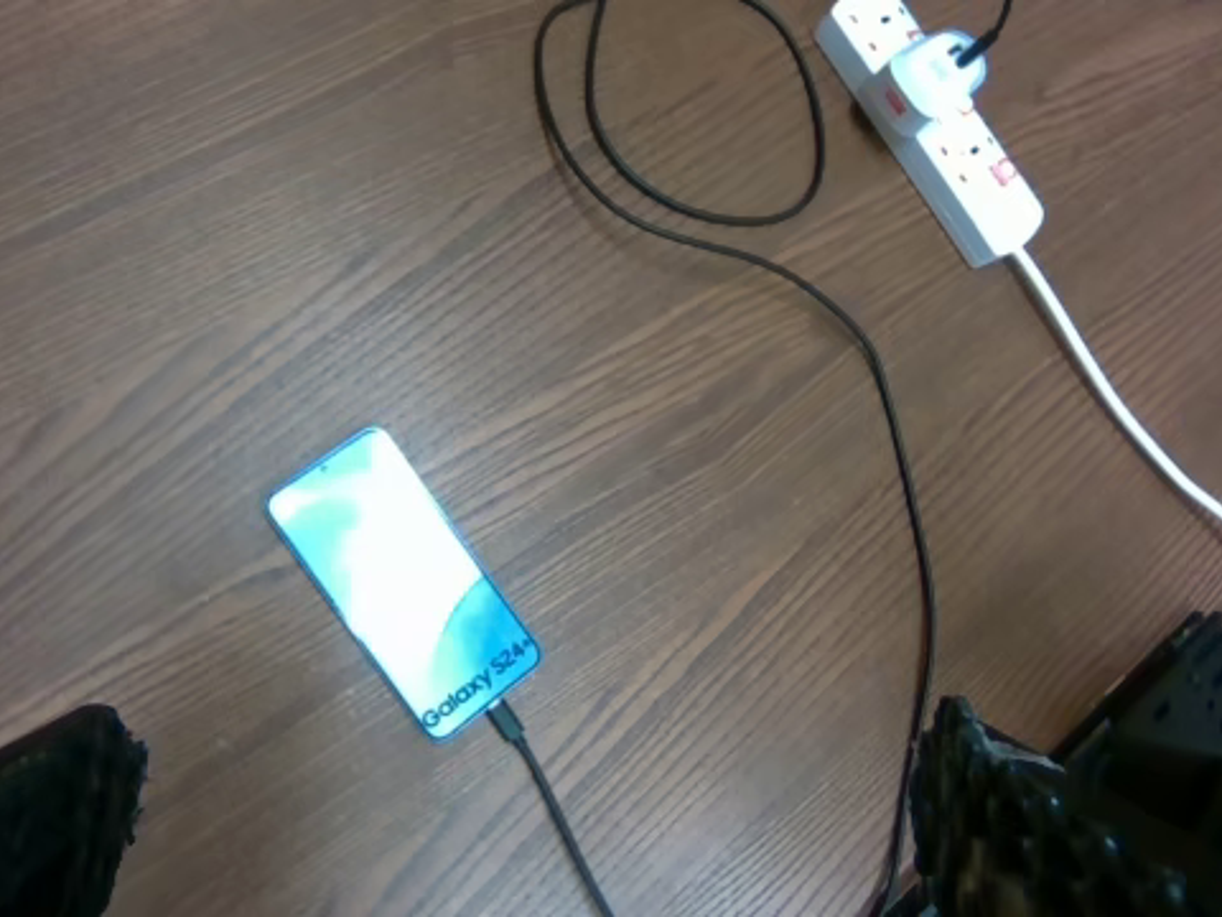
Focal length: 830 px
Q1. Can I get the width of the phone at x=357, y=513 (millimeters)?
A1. Approx. 73mm

